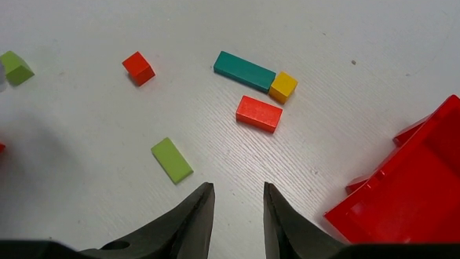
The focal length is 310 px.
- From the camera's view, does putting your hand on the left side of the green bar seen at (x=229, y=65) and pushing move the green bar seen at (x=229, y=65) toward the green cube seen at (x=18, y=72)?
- no
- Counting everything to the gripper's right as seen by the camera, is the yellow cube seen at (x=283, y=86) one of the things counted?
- yes
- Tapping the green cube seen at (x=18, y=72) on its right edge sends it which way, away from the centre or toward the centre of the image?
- away from the centre
